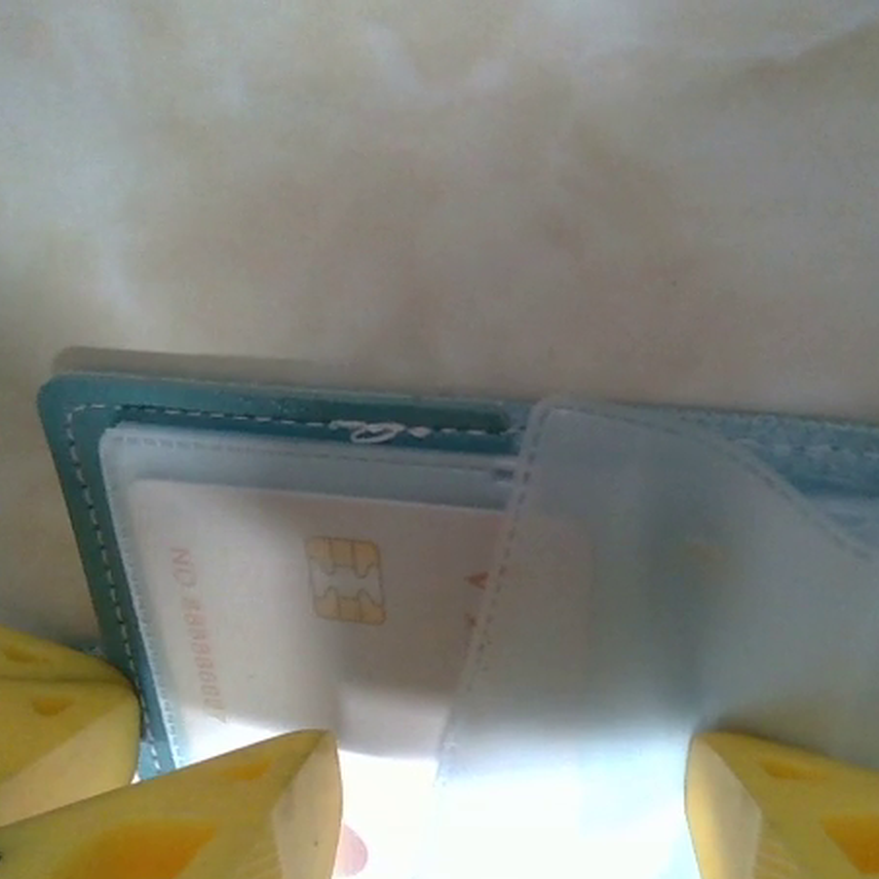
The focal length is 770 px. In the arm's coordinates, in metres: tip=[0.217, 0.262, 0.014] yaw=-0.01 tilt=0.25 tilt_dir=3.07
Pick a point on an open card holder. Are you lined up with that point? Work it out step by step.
Open card holder: at (84, 439)
Going straight down, the gripper lands at: (518, 765)
Offset right in the image ~ -0.054 m
Offset up in the image ~ 0.036 m
Image right, in the arm's axes = (cos(yaw), sin(yaw)) = (cos(-0.01), sin(-0.01)) = (1.000, -0.010)
Image up, in the arm's axes = (-sin(yaw), cos(yaw)) = (0.010, 1.000)
Move = offset right * image right + offset up * image up = -0.054 * (1.000, -0.010) + 0.036 * (0.010, 1.000) = (-0.054, 0.037) m
New position = tip + move = (0.217, 0.262) + (-0.054, 0.037) = (0.163, 0.299) m
Length of the move = sqrt((-0.054)**2 + 0.037**2) = 0.065 m
Lined up (within 0.02 m)? 0.065 >= 0.02, so no
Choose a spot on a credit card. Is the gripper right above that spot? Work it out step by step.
Credit card: at (347, 585)
Going straight down, the gripper lands at: (518, 765)
Offset right in the image ~ -0.020 m
Offset up in the image ~ 0.023 m
Image right, in the arm's axes = (cos(yaw), sin(yaw)) = (cos(-0.01), sin(-0.01)) = (1.000, -0.010)
Image up, in the arm's axes = (-sin(yaw), cos(yaw)) = (0.010, 1.000)
Move = offset right * image right + offset up * image up = -0.020 * (1.000, -0.010) + 0.023 * (0.010, 1.000) = (-0.020, 0.023) m
New position = tip + move = (0.217, 0.262) + (-0.020, 0.023) = (0.197, 0.285) m
Length of the move = sqrt((-0.020)**2 + 0.023**2) = 0.030 m
Lined up (within 0.02 m)? 0.030 >= 0.02, so no
